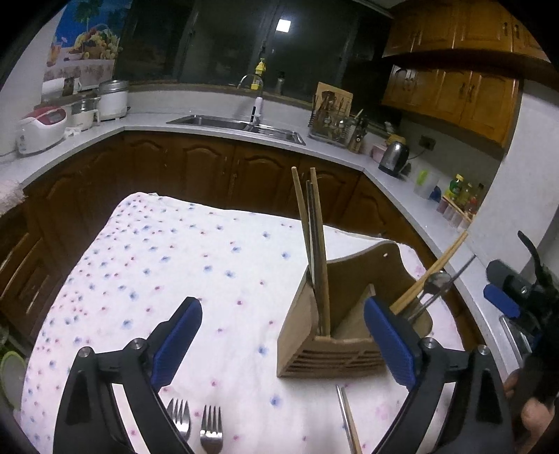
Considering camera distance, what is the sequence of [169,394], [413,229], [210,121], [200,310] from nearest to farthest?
[200,310], [169,394], [413,229], [210,121]

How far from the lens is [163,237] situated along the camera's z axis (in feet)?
1.230

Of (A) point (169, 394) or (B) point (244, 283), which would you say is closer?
(A) point (169, 394)

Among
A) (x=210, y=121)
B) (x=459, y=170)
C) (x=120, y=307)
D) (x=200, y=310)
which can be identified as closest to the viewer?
(x=200, y=310)

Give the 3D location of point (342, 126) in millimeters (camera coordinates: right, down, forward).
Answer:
(415, -785, 1312)

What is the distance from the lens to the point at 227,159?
41.99 inches

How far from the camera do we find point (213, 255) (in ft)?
1.248

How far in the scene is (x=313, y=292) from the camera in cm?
18.0

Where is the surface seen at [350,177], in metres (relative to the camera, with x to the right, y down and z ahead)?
(0.384, -0.353, 1.162)

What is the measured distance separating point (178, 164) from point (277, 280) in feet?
3.338

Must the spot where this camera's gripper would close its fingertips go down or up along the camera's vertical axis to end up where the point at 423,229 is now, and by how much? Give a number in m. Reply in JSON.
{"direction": "up", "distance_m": 0.068}

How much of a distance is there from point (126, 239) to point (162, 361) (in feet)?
1.264

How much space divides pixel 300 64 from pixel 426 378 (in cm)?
185.5

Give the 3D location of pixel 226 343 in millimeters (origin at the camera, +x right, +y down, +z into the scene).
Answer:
(-77, 141, 262)

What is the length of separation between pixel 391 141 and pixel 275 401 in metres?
1.707

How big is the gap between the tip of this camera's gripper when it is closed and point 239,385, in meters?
0.180

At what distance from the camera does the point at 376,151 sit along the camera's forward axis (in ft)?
4.717

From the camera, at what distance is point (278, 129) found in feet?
4.559

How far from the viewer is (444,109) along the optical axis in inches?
29.19

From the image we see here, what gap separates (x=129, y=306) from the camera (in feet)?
0.819

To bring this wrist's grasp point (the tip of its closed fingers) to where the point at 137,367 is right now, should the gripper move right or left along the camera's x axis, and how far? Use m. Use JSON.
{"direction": "left", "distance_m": 0.051}

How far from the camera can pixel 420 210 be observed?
80.3cm

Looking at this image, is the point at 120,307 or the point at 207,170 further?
the point at 207,170

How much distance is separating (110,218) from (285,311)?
0.425 m

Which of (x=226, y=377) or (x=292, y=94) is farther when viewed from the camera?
(x=292, y=94)

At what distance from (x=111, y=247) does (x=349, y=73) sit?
188.1 centimetres

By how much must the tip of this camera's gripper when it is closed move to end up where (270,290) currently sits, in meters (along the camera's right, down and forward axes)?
(-0.021, 0.051, 0.222)
